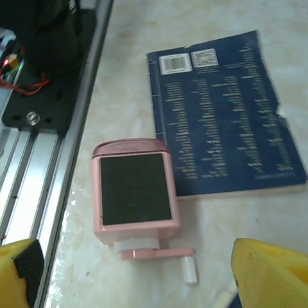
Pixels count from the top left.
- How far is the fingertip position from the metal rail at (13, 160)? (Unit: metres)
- 0.204 metres.
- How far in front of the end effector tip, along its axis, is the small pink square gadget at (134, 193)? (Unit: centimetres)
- 6.6 centimetres.
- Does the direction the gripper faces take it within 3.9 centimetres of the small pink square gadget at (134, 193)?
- Yes.
